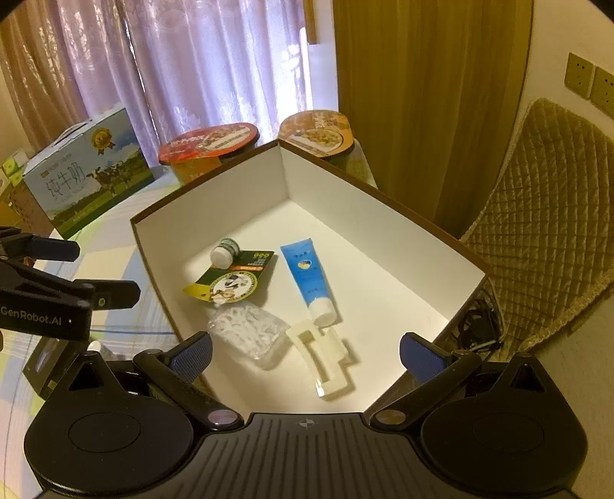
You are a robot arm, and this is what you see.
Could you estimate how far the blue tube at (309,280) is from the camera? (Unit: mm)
~357 mm
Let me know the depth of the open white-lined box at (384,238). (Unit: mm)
~335 mm
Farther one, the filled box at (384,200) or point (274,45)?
point (274,45)
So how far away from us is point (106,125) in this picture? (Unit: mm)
~429 mm
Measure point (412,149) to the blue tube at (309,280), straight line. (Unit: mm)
~504 mm
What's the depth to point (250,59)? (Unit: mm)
~1030 mm
